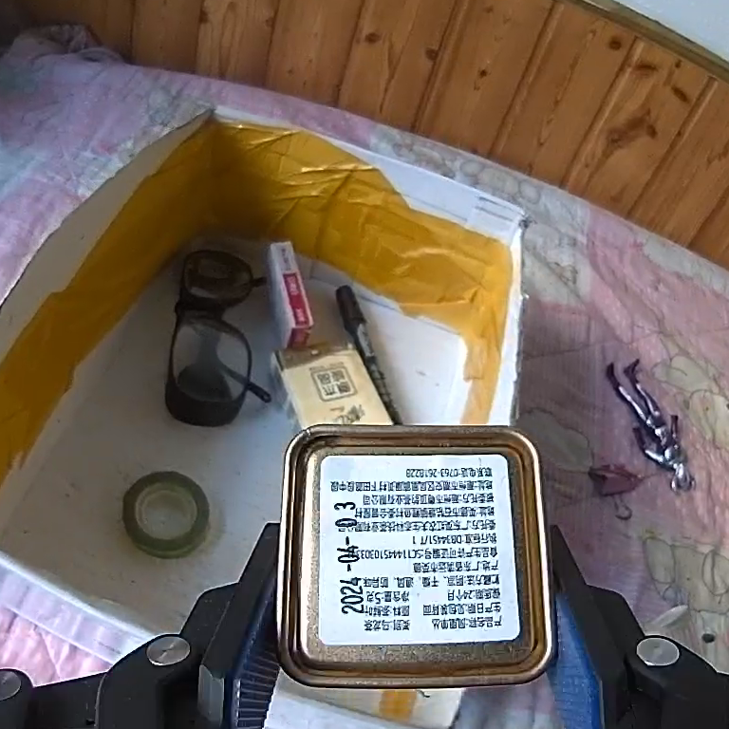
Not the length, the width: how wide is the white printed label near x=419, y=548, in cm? To fit around the white printed label near x=419, y=548, the fingers should spread 3.3 cm.
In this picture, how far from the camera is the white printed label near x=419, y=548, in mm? From the lens, the white printed label near x=419, y=548 is about 96 mm away.
